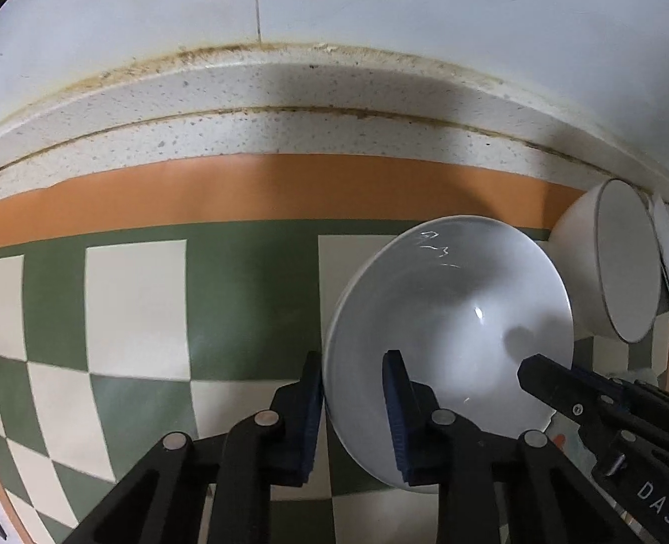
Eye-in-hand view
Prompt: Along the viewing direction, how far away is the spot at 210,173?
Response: Its depth is about 17.0 cm.

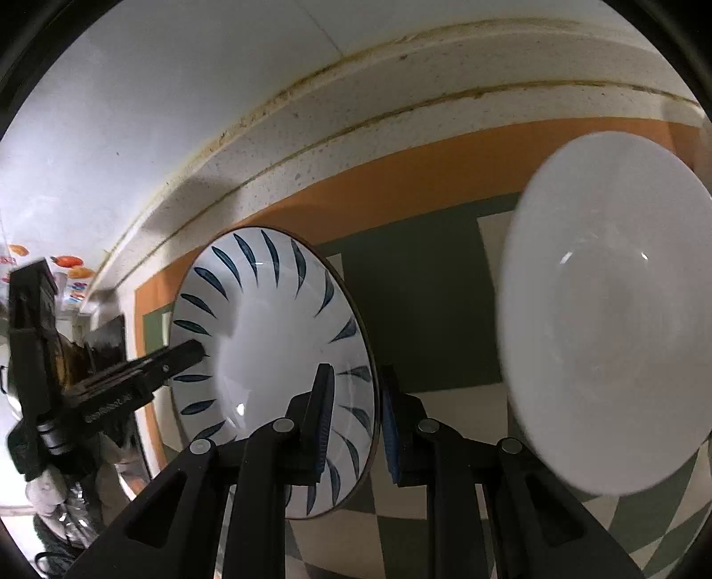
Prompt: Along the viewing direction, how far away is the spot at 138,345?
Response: Its depth is about 27.8 cm.

